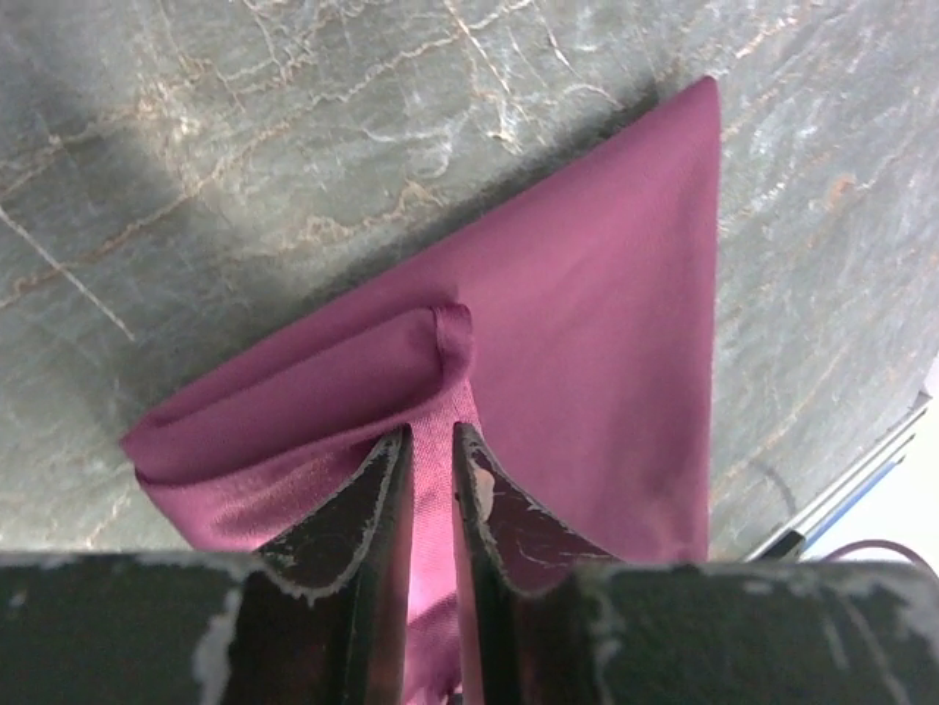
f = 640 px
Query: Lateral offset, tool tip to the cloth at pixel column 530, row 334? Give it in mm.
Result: 28 millimetres to the right
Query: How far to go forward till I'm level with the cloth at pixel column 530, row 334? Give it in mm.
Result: 37 millimetres
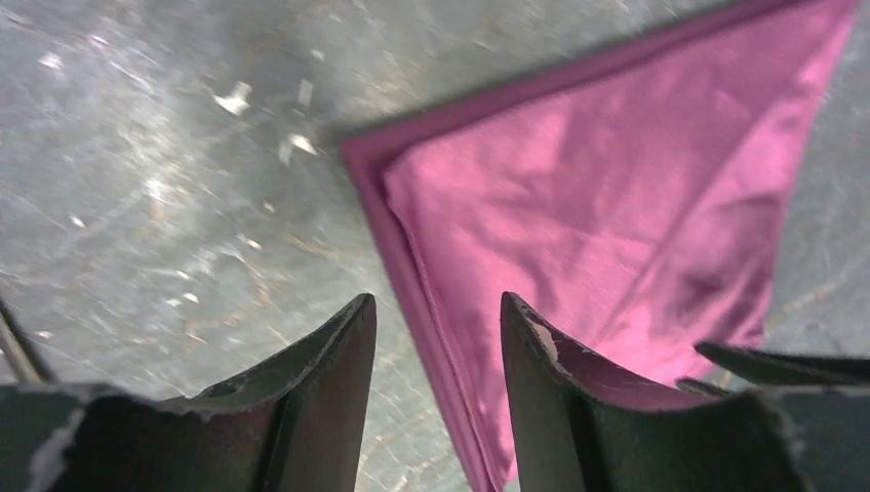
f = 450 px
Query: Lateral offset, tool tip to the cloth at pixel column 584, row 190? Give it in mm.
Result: 70 millimetres to the right
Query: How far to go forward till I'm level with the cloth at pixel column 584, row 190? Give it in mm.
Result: 73 millimetres
